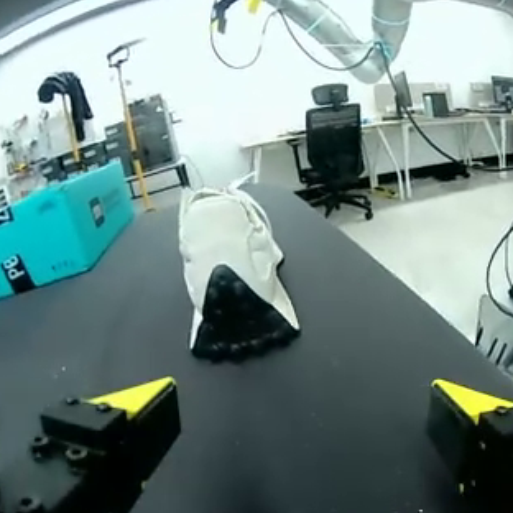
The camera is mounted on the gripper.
<question>What width must the gripper clear to close on the shoe at <245, 314>, in centimetres?</question>
<answer>7.2</answer>
<question>Measure the shoe at <245, 314> for me, longest side. Give it in centimetres.</question>
<answer>12.8</answer>
<question>what depth is the shoe at <245, 314> at
Give it in centimetres.</question>
<answer>25.1</answer>
